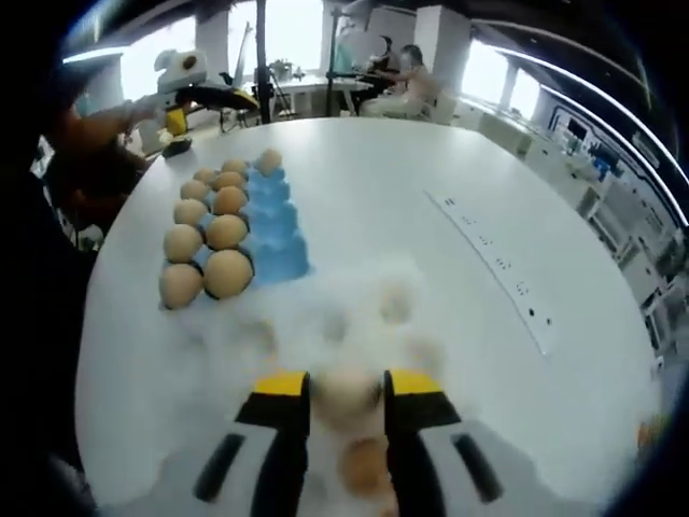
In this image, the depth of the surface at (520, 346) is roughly 173 millimeters.
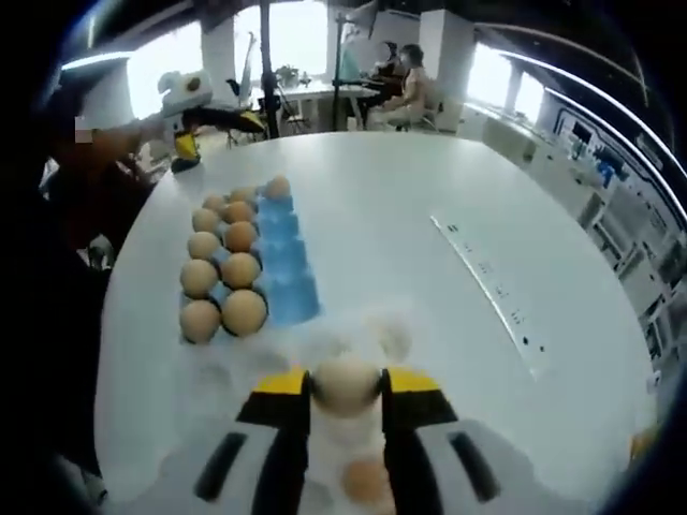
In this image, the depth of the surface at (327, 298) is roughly 233 millimeters.
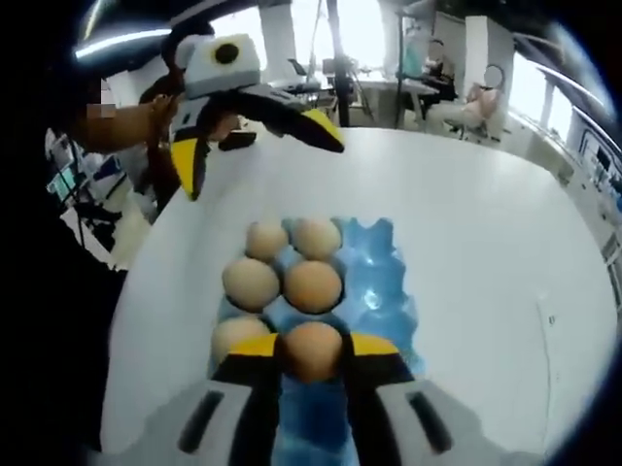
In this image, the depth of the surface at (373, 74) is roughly 1791 millimeters.
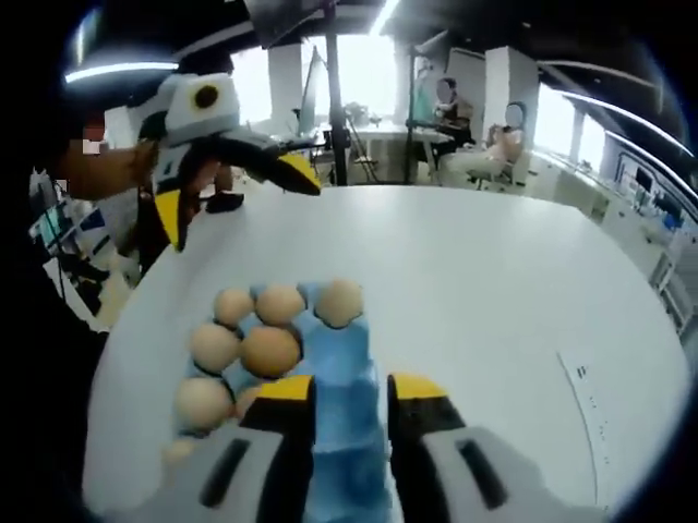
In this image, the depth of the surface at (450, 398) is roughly 149 millimeters.
